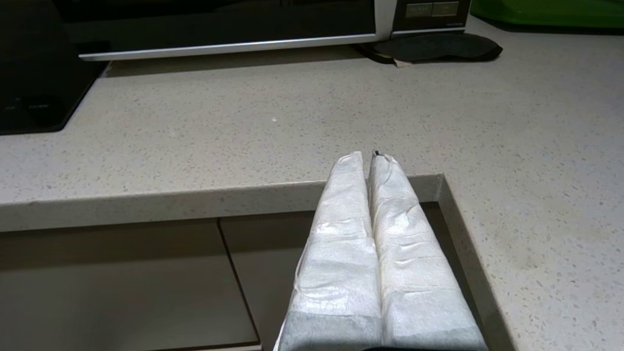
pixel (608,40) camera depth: 47.3 cm
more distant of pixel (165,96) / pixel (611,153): pixel (165,96)
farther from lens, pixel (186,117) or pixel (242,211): pixel (186,117)
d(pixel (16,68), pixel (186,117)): 27.7 cm
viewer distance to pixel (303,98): 42.4 cm
